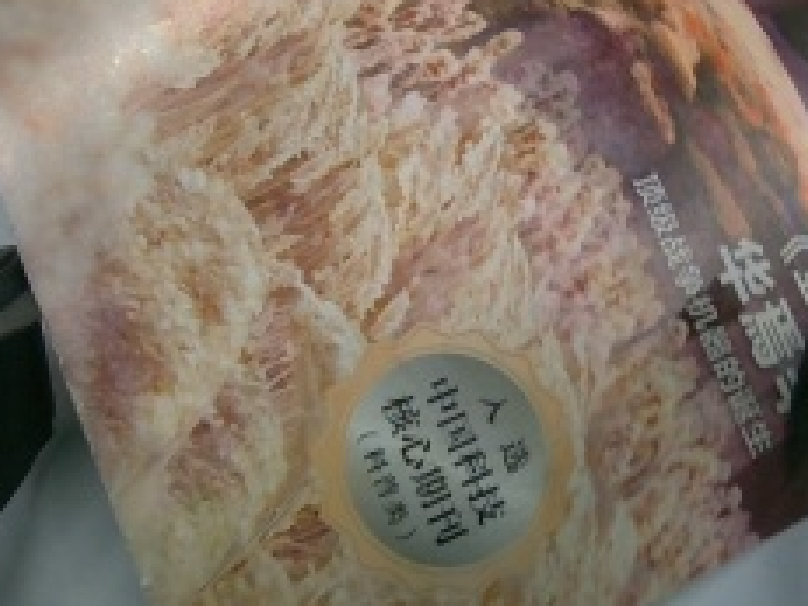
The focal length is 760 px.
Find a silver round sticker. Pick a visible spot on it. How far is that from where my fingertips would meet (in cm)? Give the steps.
Where the fingertips would meet: pixel (440, 296), depth ≈ 11.2 cm
Silver round sticker: pixel (449, 457), depth ≈ 8.5 cm
Forward = object depth - fingertip depth = 8.5 - 11.2 = -2.7 cm
Right of the fingertips ≈ -0.1 cm
Down from the fingertips ≈ 1.8 cm
Total distance = √(forward² + right² + down²) = √((-2.7)² + (-0.1)² + 1.8²) = 3.2 cm
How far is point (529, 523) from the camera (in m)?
0.084
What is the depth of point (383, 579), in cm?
8.1
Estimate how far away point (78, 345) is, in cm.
7.9
